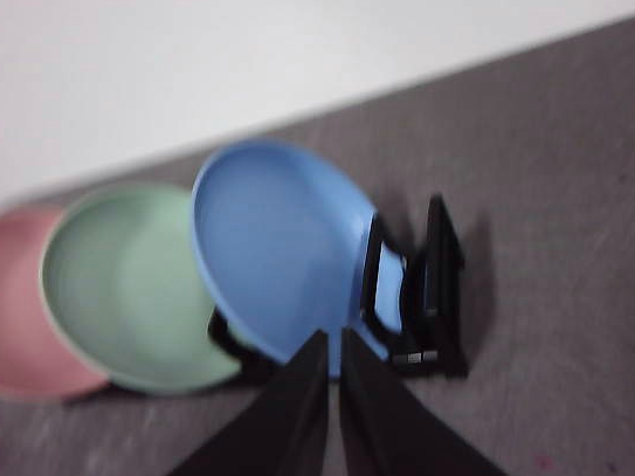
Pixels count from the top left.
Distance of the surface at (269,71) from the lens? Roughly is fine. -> 28 inches
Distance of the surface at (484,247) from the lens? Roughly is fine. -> 18 inches
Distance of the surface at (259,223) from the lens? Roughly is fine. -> 16 inches
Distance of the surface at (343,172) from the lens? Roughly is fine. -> 25 inches
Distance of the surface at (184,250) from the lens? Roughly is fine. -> 20 inches
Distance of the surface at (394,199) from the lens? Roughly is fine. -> 22 inches
